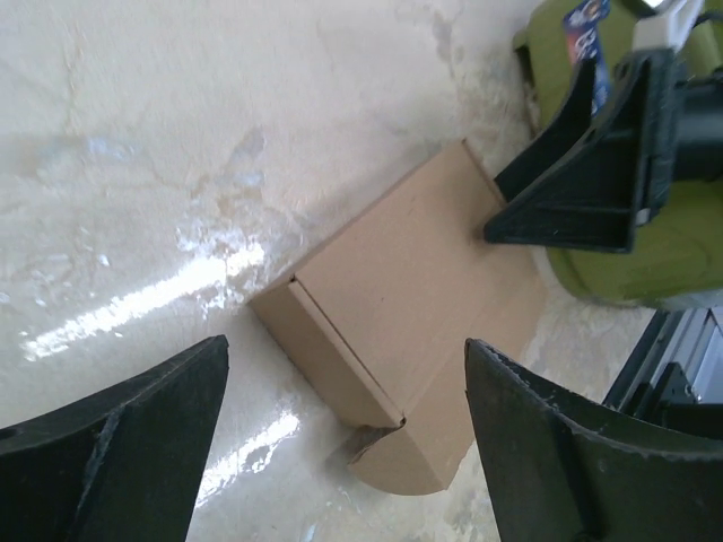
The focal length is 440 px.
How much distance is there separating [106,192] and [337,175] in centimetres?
14.0

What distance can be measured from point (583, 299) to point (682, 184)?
0.168m

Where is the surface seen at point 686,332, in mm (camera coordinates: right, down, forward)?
(435, 79, 597)

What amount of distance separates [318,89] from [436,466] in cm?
25.3

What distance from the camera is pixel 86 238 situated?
201mm

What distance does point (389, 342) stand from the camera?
224mm

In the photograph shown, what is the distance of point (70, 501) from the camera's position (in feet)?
0.226

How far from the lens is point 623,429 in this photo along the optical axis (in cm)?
7.5

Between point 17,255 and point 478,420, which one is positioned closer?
point 478,420

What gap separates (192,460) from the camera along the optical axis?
117mm

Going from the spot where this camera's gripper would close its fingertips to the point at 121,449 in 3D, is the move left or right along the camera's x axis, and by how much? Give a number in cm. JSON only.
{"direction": "left", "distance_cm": 3.9}

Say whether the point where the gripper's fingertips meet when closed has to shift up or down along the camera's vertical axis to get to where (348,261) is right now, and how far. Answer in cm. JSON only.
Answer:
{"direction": "up", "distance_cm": 3.1}

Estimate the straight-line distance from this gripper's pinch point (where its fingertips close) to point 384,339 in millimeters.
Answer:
77

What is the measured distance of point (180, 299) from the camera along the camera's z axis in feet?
0.720

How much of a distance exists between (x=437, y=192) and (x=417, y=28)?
0.682 feet

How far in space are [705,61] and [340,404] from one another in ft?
1.156

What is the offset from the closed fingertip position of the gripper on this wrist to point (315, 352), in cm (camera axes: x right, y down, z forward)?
(-1.8, 1.5, 7.3)

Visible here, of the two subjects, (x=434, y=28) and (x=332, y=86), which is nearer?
(x=332, y=86)

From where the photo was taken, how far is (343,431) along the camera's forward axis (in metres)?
0.256

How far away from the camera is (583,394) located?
417 mm

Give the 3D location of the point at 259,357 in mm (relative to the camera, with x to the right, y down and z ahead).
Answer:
(-59, 44, 236)

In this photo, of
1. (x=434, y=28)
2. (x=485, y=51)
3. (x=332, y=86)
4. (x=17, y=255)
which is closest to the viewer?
(x=17, y=255)

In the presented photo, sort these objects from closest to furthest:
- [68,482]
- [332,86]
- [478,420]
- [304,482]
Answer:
[68,482] → [478,420] → [304,482] → [332,86]

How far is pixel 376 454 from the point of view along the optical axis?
22.6 centimetres

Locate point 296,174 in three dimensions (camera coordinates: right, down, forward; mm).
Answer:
(-46, -64, 280)

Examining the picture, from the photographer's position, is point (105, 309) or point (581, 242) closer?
point (105, 309)

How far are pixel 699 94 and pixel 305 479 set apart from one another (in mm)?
302
